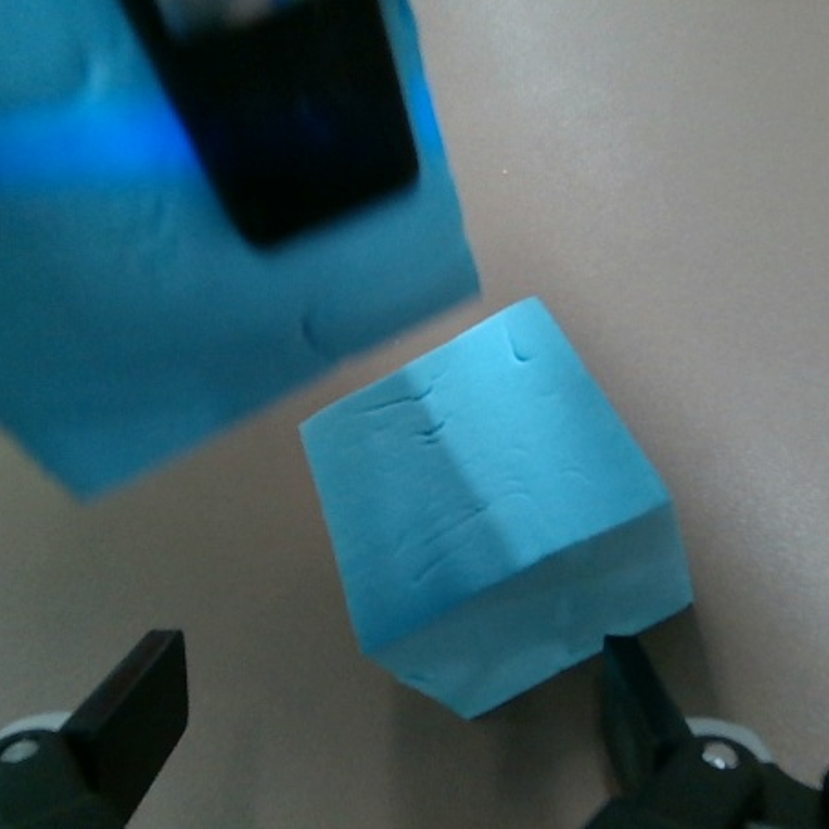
(1) need to line the fingers up with the resting block near 489,500, which way, left or right?
Solution: right
(2) need to line the fingers up with the carried block near 132,207, which way, left or right?
Solution: left
(3) The carried block near 132,207 relative to the end effector axis, up/down, as seen from the wrist camera?
Solution: up: 9.4 cm
(4) tell me up or down in the wrist image to point at the resting block near 489,500
Solution: up
